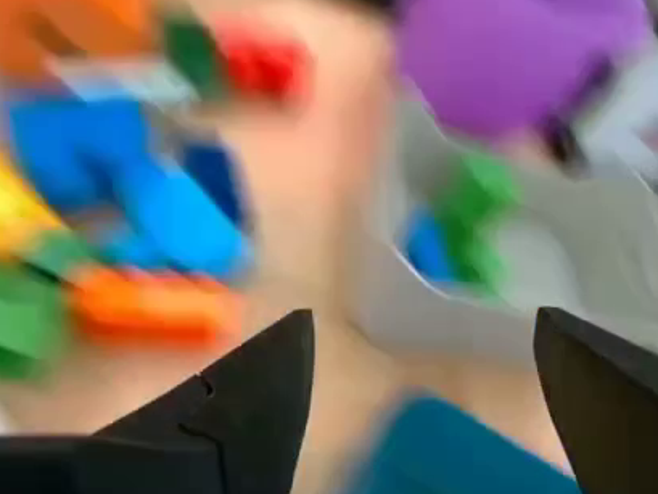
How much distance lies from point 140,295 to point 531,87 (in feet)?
0.96

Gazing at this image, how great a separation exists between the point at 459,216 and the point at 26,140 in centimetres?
24.0

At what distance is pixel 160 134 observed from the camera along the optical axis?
303 millimetres

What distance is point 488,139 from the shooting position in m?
0.41

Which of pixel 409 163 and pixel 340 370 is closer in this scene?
pixel 340 370

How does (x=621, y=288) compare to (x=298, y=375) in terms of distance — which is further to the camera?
(x=621, y=288)

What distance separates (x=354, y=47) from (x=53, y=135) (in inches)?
10.55

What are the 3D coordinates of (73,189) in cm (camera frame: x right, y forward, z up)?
(-12.5, 26.7, 2.9)

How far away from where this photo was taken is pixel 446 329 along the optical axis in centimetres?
26.8

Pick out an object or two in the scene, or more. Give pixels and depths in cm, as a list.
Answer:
- purple cup (523,28): 32.3 cm
- grey bin (563,269): 37.7 cm

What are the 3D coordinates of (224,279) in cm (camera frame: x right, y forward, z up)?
(-5.2, 26.7, -1.6)

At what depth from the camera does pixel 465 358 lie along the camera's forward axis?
0.30 m

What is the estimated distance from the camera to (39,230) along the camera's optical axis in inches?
9.57

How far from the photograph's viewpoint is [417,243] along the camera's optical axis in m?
0.32

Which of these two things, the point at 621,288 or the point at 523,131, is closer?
the point at 621,288

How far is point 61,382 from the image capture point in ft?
0.79

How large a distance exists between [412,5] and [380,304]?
0.816 feet

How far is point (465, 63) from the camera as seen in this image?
361 millimetres
